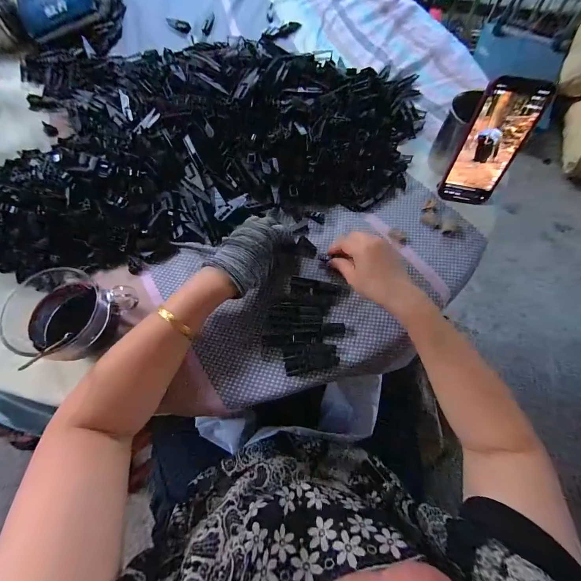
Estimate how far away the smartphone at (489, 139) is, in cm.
40.6
